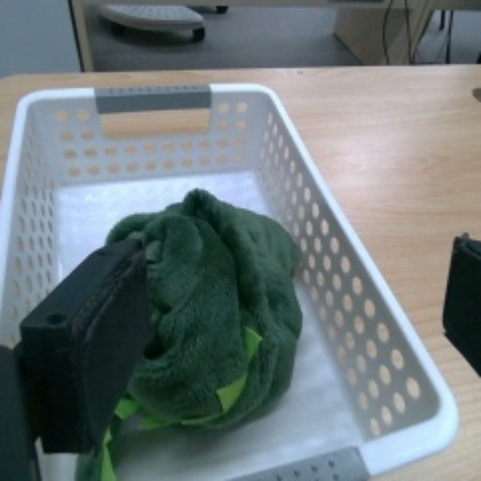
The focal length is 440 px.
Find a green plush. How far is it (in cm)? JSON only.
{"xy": [215, 367], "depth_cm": 16.7}
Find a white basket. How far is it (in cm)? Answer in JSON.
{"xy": [365, 415], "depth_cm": 22.4}
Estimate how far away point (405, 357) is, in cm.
18.9
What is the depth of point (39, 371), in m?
0.066
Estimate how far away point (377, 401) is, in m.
0.212
